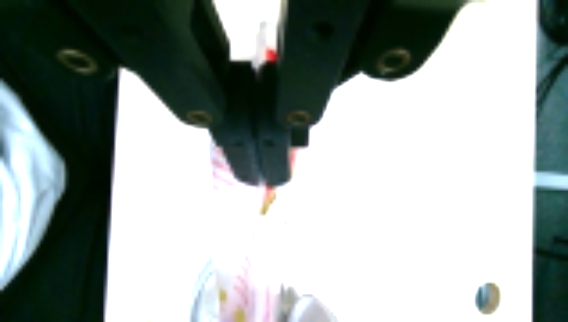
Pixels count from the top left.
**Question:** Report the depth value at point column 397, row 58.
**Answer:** 61 mm

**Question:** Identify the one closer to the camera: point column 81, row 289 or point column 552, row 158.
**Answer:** point column 81, row 289

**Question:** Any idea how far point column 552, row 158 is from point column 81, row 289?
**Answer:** 1757 mm

